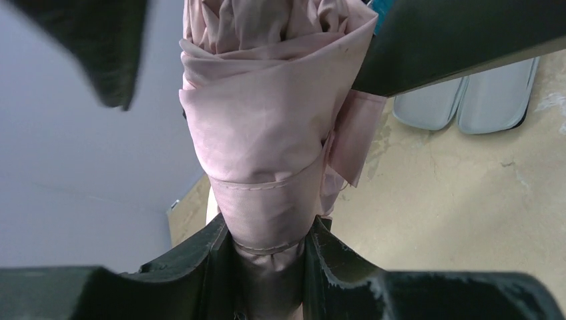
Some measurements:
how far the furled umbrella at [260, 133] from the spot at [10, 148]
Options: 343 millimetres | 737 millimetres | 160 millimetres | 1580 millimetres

737 millimetres

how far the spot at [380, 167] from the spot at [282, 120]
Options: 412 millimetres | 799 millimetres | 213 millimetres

412 millimetres

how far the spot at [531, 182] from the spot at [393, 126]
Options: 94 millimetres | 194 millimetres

194 millimetres

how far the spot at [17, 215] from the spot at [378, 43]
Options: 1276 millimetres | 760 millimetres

760 millimetres

